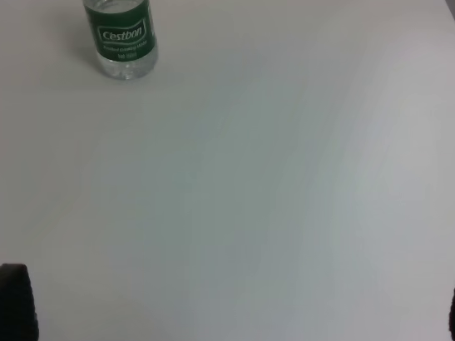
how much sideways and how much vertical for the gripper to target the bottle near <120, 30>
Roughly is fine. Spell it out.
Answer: Left nine centimetres, up two centimetres.
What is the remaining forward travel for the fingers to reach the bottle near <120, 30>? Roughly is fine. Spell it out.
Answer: Thirty-six centimetres.
